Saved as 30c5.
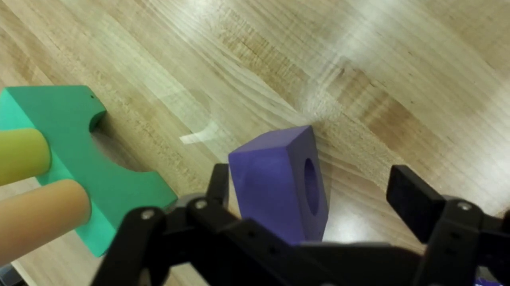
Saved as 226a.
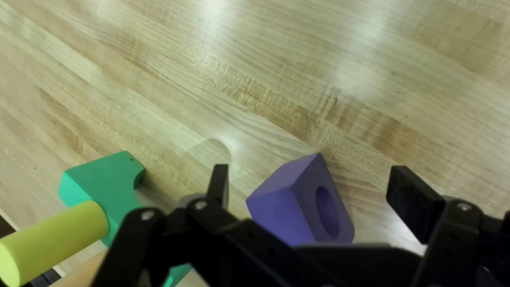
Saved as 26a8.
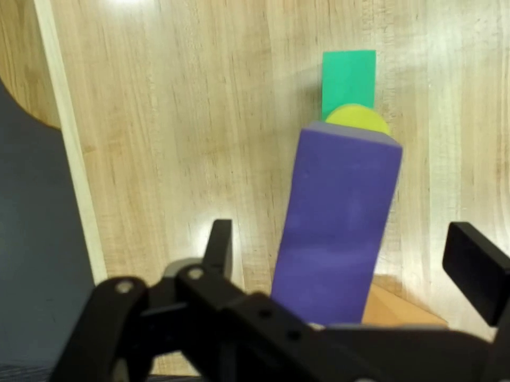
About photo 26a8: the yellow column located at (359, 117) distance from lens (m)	0.208
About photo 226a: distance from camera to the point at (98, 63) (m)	0.334
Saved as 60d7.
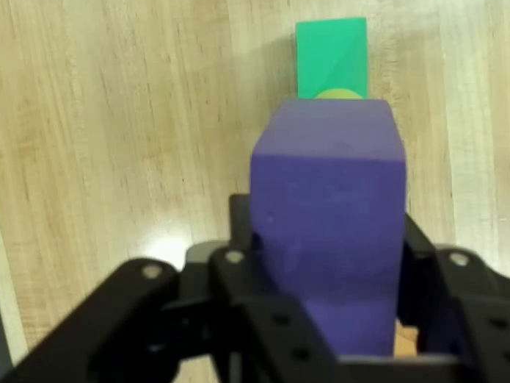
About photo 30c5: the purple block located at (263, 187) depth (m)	0.163
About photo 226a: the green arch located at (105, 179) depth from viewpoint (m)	0.300
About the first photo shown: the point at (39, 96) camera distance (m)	0.249
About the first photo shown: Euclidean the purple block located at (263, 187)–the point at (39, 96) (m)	0.216
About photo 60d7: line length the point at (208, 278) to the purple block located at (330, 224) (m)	0.034
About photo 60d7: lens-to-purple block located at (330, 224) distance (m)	0.137
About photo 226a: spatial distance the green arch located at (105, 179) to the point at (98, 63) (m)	0.135
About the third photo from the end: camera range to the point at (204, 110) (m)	0.286
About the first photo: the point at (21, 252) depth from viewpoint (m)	0.180
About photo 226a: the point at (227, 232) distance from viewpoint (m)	0.090
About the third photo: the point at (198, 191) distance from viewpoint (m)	0.404
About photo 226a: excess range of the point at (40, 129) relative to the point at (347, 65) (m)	0.201
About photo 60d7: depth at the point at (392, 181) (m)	0.134
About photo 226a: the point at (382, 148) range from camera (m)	0.224
